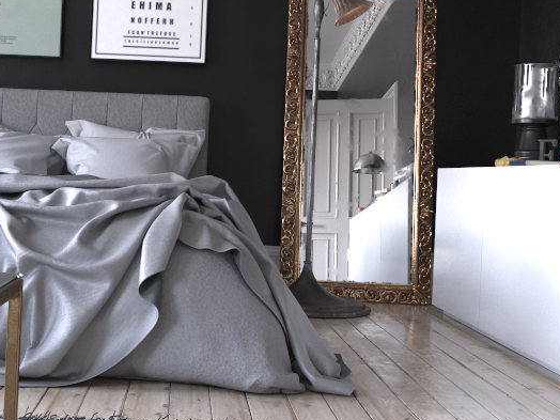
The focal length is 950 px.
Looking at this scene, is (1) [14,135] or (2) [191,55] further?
(2) [191,55]

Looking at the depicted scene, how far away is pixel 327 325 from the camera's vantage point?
5172mm

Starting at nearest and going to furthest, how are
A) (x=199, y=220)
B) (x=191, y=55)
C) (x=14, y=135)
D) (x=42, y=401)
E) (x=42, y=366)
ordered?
1. (x=42, y=401)
2. (x=42, y=366)
3. (x=199, y=220)
4. (x=14, y=135)
5. (x=191, y=55)

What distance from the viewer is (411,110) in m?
6.38

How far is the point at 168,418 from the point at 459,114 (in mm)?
4022

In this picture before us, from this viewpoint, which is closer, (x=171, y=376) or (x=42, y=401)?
(x=42, y=401)

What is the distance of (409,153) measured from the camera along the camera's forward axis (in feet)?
20.9

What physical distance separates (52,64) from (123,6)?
0.61 m

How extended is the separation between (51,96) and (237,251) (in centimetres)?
291

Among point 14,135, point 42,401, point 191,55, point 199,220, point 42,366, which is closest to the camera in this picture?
point 42,401

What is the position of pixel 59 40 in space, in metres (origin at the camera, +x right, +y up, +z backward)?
(-1.47, 1.13, -6.18)

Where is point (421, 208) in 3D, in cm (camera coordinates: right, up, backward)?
(92, 1, -633)

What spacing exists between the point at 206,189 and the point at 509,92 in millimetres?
3129

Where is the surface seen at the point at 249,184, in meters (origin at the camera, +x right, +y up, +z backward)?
(-0.21, 0.17, -6.39)

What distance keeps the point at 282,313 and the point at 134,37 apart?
316 cm

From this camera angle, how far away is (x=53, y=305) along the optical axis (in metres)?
3.44

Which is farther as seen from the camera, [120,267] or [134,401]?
[120,267]

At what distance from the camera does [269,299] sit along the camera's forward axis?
365 cm

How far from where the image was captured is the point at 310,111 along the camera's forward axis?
20.7 ft

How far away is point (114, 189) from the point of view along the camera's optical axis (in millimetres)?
3773

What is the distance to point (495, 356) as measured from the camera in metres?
4.52

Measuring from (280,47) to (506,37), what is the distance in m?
1.52

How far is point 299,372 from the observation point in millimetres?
3616
